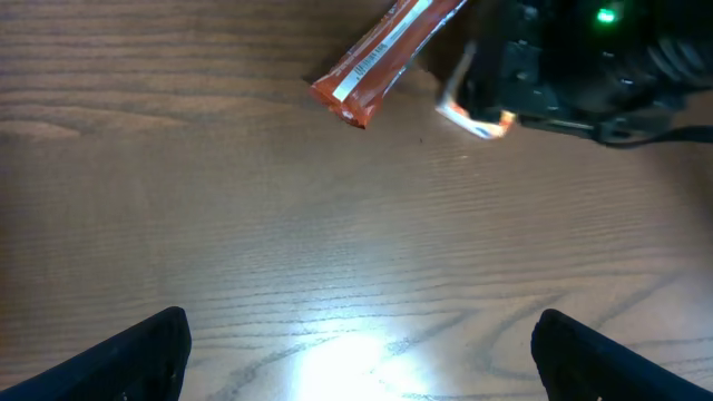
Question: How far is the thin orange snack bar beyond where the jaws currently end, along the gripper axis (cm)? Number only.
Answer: 19.8

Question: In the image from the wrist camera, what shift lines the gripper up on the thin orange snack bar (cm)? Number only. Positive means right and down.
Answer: -0.6, -3.0

